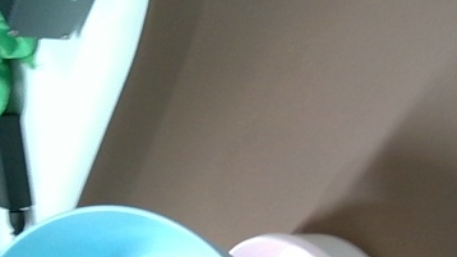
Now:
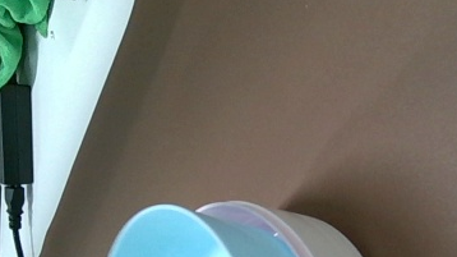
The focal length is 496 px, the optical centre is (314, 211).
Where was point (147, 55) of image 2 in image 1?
[153, 95]
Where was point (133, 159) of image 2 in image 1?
[146, 186]
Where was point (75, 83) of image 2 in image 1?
[74, 115]
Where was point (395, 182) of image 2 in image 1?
[394, 207]
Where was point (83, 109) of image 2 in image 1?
[85, 139]
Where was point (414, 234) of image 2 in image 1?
[412, 247]
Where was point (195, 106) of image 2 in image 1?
[207, 142]
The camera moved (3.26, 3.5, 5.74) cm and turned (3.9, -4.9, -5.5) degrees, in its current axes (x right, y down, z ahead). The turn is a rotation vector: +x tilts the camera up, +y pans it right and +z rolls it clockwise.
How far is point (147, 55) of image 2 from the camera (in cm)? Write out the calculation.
Same point in image 1: (153, 95)
Lens distortion: small
With the camera's turn undone = (153, 95) rotated by (-3.9, 4.9, 5.5) degrees = (210, 120)
Parallax in y = 120 − 55 = 65 px
Pixels from centre = 120 − 211 = -91 px
Depth = (focal length × move down − pixels from centre × move ahead) ÷ parallax = (496 × 3.5 − (-91) × 5.74) ÷ 65 = (1736 − (-522.34)) ÷ 65 = 2258.34 ÷ 65 = 34.7 cm
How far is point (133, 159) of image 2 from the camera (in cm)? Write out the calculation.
Same point in image 1: (146, 186)
Lens distortion: small
With the camera's turn undone = (146, 186) rotated by (-3.9, 4.9, 5.5) degrees = (194, 206)
Parallax in x = 194 − 133 = 61 px
Pixels from centre = 194 − 314 = -120 px
Depth = (focal length × move right − pixels from centre × move ahead) ÷ parallax = (496 × 3.26 − (-120) × 5.74) ÷ 61 = (1616.96 − (-688.8)) ÷ 61 = 2305.76 ÷ 61 = 37.8 cm
